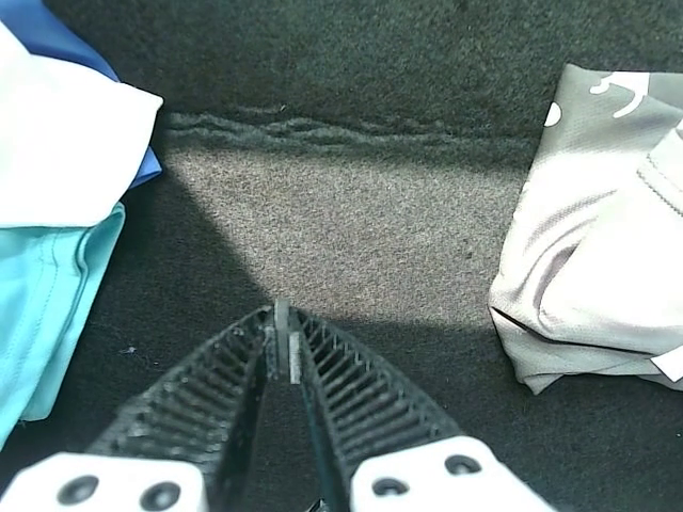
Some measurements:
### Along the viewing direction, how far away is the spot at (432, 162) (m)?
0.223 metres

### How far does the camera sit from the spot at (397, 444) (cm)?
8.6 centimetres

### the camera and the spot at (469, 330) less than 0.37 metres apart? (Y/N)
Y

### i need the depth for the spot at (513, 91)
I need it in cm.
21.5 centimetres

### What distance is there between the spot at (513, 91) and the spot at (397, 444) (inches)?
7.1 inches

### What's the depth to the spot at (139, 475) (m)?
0.073 metres

